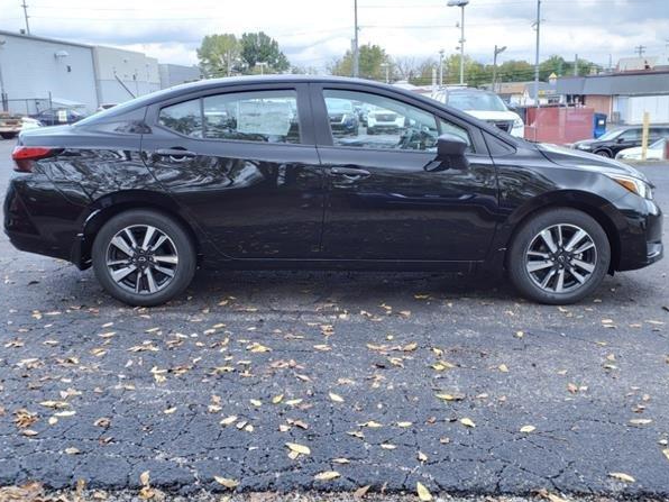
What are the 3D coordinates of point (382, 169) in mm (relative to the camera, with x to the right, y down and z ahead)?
(344, -591, 4705)

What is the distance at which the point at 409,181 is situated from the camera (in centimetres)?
470

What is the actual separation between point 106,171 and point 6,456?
7.75 ft

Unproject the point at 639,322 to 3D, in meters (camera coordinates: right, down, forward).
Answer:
(2.12, 0.50, 4.53)

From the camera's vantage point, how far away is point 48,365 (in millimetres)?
3888

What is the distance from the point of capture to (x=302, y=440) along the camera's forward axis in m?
3.01

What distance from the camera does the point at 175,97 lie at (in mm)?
4852

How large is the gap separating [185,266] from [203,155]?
32.9 inches

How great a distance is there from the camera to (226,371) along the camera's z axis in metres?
3.77

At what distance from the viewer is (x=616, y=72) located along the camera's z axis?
63798 millimetres

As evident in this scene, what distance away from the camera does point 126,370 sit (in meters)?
3.81

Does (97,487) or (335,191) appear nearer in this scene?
(97,487)

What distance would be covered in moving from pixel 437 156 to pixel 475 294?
1208 millimetres

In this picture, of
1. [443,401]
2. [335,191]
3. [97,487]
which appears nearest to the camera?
[97,487]

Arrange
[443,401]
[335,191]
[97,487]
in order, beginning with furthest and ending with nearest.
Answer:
[335,191]
[443,401]
[97,487]

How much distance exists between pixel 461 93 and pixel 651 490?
14383 mm

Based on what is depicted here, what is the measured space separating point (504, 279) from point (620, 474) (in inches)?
114

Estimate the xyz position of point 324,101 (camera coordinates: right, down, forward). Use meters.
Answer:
(-0.07, -1.10, 4.81)

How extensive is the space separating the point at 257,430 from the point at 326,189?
6.84 feet

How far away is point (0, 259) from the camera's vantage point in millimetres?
6508

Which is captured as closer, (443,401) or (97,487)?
(97,487)

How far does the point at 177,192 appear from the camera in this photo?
4.75 m

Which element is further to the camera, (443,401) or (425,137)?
(425,137)
